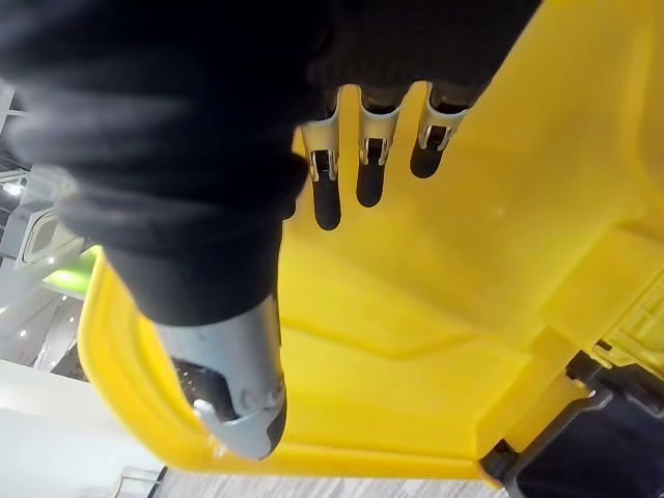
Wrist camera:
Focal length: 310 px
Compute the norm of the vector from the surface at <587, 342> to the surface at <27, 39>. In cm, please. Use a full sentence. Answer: The distance from the surface at <587, 342> to the surface at <27, 39> is 33.9 cm.
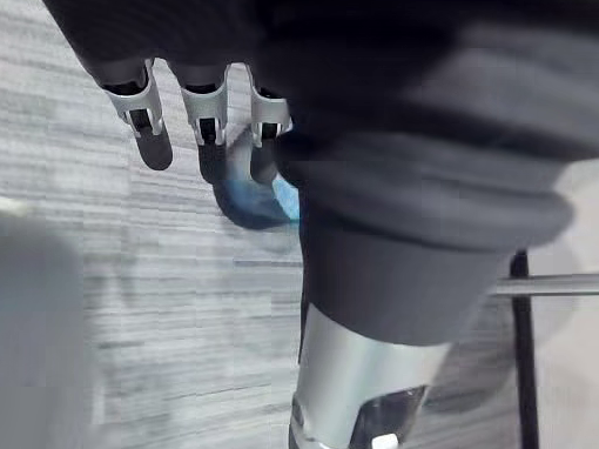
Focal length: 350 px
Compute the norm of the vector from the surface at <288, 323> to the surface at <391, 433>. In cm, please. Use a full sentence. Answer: The distance from the surface at <288, 323> to the surface at <391, 433> is 59.2 cm.
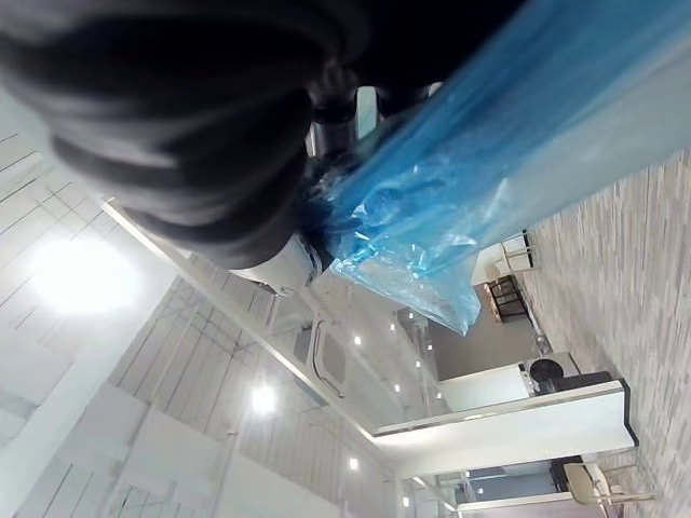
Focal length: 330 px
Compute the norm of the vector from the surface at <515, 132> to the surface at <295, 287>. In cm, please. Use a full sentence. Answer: The distance from the surface at <515, 132> to the surface at <295, 287> is 7.1 cm.
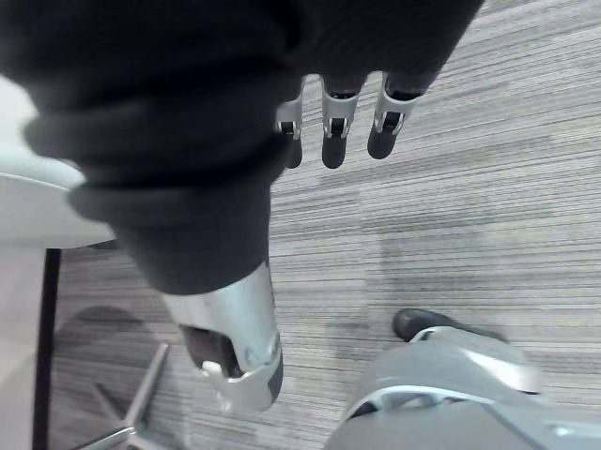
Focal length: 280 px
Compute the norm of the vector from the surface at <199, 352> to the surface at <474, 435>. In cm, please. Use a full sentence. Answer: The distance from the surface at <199, 352> to the surface at <474, 435> is 17.6 cm.
